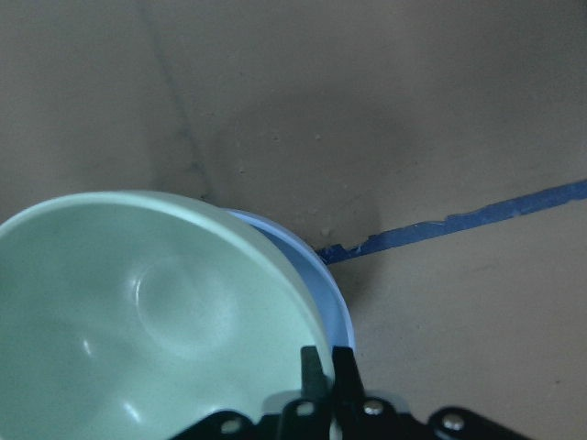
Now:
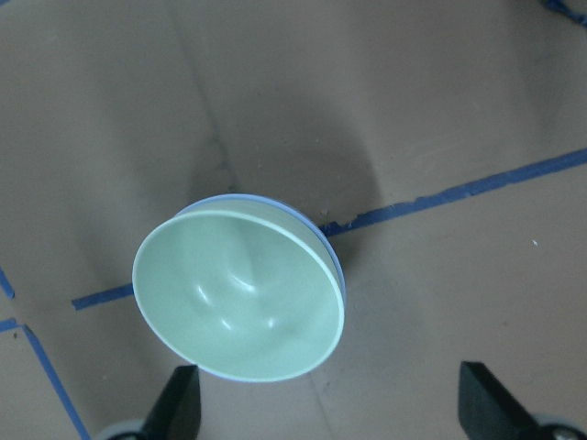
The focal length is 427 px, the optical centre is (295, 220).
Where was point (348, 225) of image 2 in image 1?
[357, 249]
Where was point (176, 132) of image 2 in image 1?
[132, 122]
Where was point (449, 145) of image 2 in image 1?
[495, 146]
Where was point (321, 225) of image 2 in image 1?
[320, 248]
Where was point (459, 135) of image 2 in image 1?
[508, 133]
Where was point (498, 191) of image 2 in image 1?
[558, 209]
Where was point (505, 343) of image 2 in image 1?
[557, 407]
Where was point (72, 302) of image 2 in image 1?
hidden
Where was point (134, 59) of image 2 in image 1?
[78, 24]
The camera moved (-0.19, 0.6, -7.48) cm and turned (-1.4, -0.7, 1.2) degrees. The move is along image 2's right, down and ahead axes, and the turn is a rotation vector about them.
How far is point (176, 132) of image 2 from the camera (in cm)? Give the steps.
Match in image 1: (132, 122)
Lens distortion: small
With the camera's turn undone = (132, 122) rotated by (1.4, 0.7, -1.2) degrees = (135, 115)
Shift in x = 135 - 176 = -41 px
Pixels from centre = 135 - 295 = -160 px
Depth = (focal length * move right - pixels from centre * move ahead) / shift = (427 * (-0.19) - (-160) * (-7.48)) / (-41) = (-81.13 - 1196.8) / (-41) = -1277.93 / (-41) = 31.2 cm
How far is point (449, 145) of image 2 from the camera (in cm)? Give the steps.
Match in image 1: (495, 146)
Lens distortion: small
With the camera's turn undone = (495, 146) rotated by (1.4, 0.7, -1.2) degrees = (501, 130)
Shift in x = 501 - 449 = 52 px
Pixels from centre = 501 - 295 = 206 px
Depth = (focal length * move right - pixels from centre * move ahead) / shift = (427 * (-0.19) - 206 * (-7.48)) / 52 = (-81.13 - (-1540.88)) / 52 = 1459.75 / 52 = 28.1 cm
